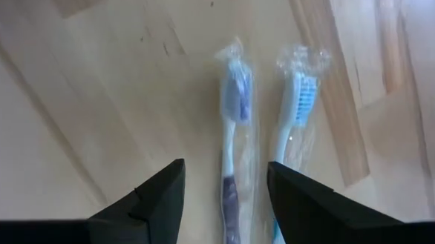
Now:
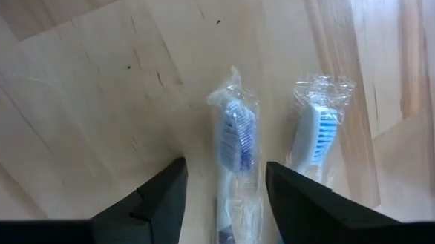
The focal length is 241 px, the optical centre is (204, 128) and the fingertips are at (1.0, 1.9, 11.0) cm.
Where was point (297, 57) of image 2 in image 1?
[280, 31]
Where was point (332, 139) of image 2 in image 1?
[312, 103]
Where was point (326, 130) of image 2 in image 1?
[306, 94]
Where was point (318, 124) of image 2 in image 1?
[298, 88]
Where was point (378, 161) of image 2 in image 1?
[365, 133]
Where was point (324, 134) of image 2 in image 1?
[303, 98]
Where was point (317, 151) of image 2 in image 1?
[298, 113]
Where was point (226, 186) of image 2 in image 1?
[229, 134]
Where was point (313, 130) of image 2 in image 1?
[294, 94]
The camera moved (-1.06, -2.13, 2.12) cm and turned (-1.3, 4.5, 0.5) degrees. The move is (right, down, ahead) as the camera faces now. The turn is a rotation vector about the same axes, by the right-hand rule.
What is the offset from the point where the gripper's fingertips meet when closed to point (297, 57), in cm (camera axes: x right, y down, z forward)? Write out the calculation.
Match in image 1: (280, 31)
Lens distortion: small
With the camera's turn undone = (280, 31) rotated by (1.3, -4.5, -0.5) degrees = (259, 26)
Disparity in x = 259 - 297 = -38 px
Pixels from centre = 259 - 204 = 55 px
Depth = (focal length * move right - pixels from centre * move ahead) / disparity = (241 * (-1.06) - 55 * 2.12) / (-38) = (-255.46 - 116.6) / (-38) = -372.06 / (-38) = 9.8 cm
Right of the camera = (x - centre x) * depth / focal length = (297 - 204) * 9.8 / 241 = 3.8 cm
Down from the camera = (y - centre y) * depth / focal length = (57 - 128) * 9.8 / 241 = -2.9 cm
From the fingertips = (right, down, depth) - fingertips = (3.8, -2.9, 9.8) - (1.0, 1.9, 11.0) = (2.8, -4.8, -1.2) cm
If I closed now, would that point be between the fingertips? no
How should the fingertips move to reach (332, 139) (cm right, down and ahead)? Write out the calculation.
Match in image 1: (312, 103)
Lens distortion: small
With the camera's turn undone = (312, 103) rotated by (1.3, -4.5, -0.5) degrees = (290, 97)
Disparity in x = 290 - 332 = -42 px
Pixels from centre = 290 - 204 = 86 px
Depth = (focal length * move right - pixels from centre * move ahead) / disparity = (241 * (-1.06) - 86 * 2.12) / (-42) = (-255.46 - 182.32) / (-42) = -437.78 / (-42) = 10.4 cm
Right of the camera = (x - centre x) * depth / focal length = (332 - 204) * 10.4 / 241 = 5.5 cm
Down from the camera = (y - centre y) * depth / focal length = (139 - 128) * 10.4 / 241 = 0.5 cm
From the fingertips = (right, down, depth) - fingertips = (5.5, 0.5, 10.4) - (1.0, 1.9, 11.0) = (4.5, -1.4, -0.6) cm
If I closed now, would that point be between the fingertips? maybe
